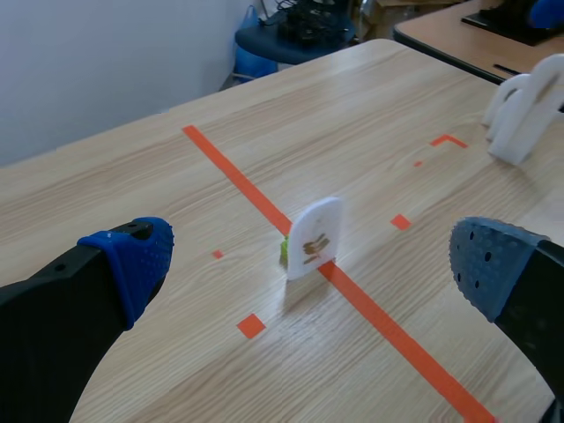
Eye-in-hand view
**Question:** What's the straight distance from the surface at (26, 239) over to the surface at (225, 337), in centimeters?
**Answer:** 24.9 cm

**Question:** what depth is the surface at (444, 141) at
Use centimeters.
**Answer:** 50.5 cm

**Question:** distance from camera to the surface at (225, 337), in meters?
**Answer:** 0.309 m

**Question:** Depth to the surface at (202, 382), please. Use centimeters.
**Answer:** 28.3 cm

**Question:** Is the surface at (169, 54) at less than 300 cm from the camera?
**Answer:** yes

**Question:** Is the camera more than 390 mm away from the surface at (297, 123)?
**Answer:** yes

